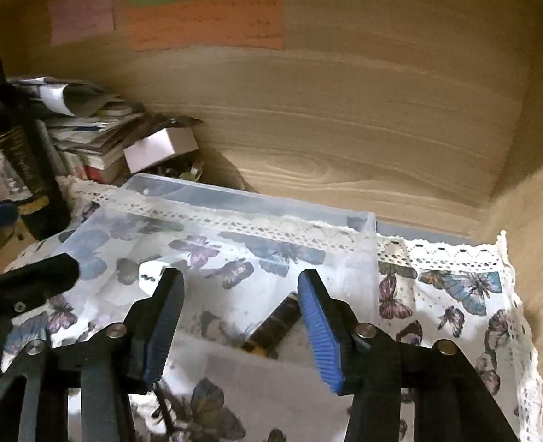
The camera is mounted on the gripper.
What's the depth to the spot at pixel (476, 129)? -> Roughly 10.8 in.
Does the dark wine bottle lie farther from the camera than the spot at pixel (132, 50)? (Y/N) -> N.
